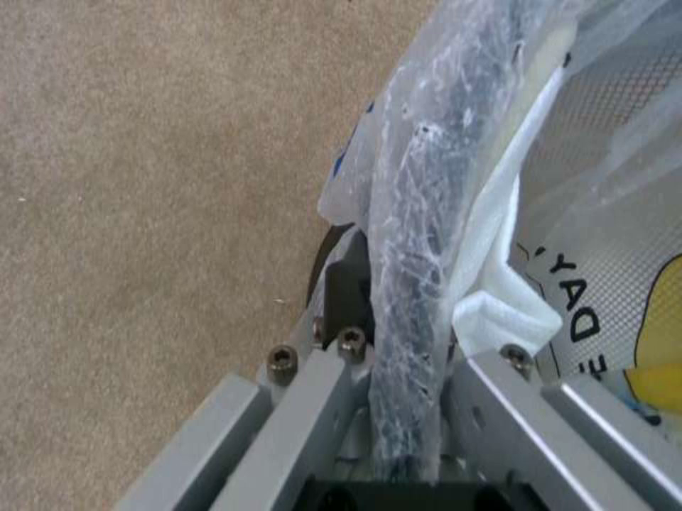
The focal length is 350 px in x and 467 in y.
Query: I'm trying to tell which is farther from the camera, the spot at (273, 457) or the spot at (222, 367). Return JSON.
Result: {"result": "spot at (222, 367)"}
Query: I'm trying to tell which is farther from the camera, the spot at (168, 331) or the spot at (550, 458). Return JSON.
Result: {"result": "spot at (168, 331)"}
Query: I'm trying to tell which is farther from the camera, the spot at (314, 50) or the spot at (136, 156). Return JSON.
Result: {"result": "spot at (314, 50)"}
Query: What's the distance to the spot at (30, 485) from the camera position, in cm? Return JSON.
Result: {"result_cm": 28.5}
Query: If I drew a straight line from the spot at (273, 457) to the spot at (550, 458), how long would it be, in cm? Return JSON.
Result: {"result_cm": 5.4}
